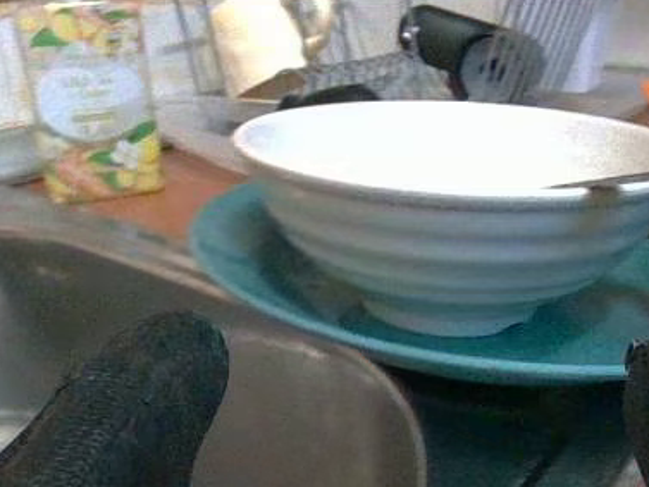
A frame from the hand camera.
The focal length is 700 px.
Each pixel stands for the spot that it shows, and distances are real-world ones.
Query: How far would I have to move to get from pixel [100, 448] to pixel [38, 162] in a straight line?
Result: 485 millimeters
Query: What distance separates pixel [278, 302] from the camera?
Result: 214 millimeters
Query: Please report the distance between the lens and pixel [271, 50].
Result: 546 millimeters
Query: From where the camera stands, is pixel [38, 162] or pixel [152, 374] closer?
Result: Pixel [152, 374]
